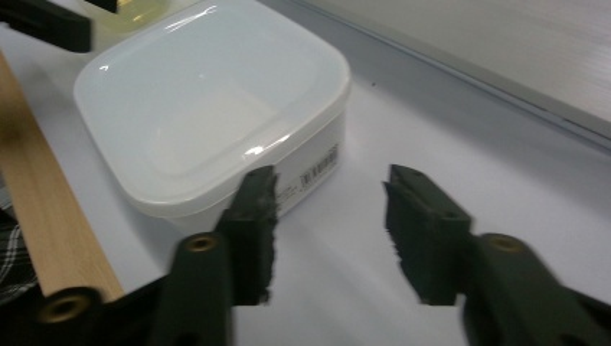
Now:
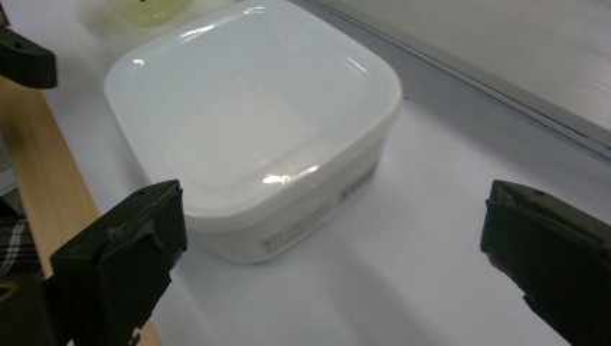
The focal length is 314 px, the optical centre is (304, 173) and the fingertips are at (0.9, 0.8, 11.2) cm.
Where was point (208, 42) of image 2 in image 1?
[172, 42]
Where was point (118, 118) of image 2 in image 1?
[88, 123]
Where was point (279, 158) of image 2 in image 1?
[242, 140]
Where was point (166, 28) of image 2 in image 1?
[135, 31]
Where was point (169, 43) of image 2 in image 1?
[133, 47]
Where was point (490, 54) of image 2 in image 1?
[450, 33]
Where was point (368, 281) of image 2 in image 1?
[330, 264]
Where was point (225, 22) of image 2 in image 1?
[186, 22]
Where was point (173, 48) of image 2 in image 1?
[137, 51]
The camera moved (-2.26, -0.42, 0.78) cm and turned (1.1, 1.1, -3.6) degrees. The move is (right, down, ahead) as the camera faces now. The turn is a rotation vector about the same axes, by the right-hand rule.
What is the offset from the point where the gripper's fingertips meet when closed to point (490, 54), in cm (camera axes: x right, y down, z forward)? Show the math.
In image 1: (450, 33)
Lens distortion: small
With the camera's turn undone = (450, 33) rotated by (-1.1, -1.1, 3.6) degrees = (450, 50)
Shift in x = 450 − 490 = -40 px
Pixels from centre = 450 − 304 = 146 px
Depth = (focal length × move right − pixels from centre × move ahead) ÷ shift = (314 × (-2.26) − 146 × 0.78) ÷ (-40) = (-709.64 − 113.88) ÷ (-40) = -823.52 ÷ (-40) = 20.6 cm
Right of the camera ≈ 12.4 cm
Down from the camera ≈ -7.9 cm
From the fingertips = (right, down, depth) − fingertips = (12.4, -7.9, 20.6) − (0.9, 0.8, 11.2) = (11.5, -8.7, 9.4) cm
Is that point where the fingertips would close? no
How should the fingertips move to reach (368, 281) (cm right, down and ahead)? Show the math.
In image 1: (330, 264)
Lens distortion: small
With the camera's turn undone = (330, 264) rotated by (-1.1, -1.1, 3.6) degrees = (318, 272)
Shift in x = 318 − 368 = -50 px
Pixels from centre = 318 − 304 = 14 px
Depth = (focal length × move right − pixels from centre × move ahead) ÷ shift = (314 × (-2.26) − 14 × 0.78) ÷ (-50) = (-709.64 − 10.92) ÷ (-50) = -720.56 ÷ (-50) = 14.4 cm
Right of the camera = (x − centre x) × depth ÷ focal length = (368 − 304) × 14.4 ÷ 314 = 2.9 cm
Down from the camera = (y − centre y) × depth ÷ focal length = (281 − 173) × 14.4 ÷ 314 = 5.0 cm
From the fingertips = (right, down, depth) − fingertips = (2.9, 5.0, 14.4) − (0.9, 0.8, 11.2) = (2.0, 4.2, 3.2) cm
Is that point where the fingertips would close? no
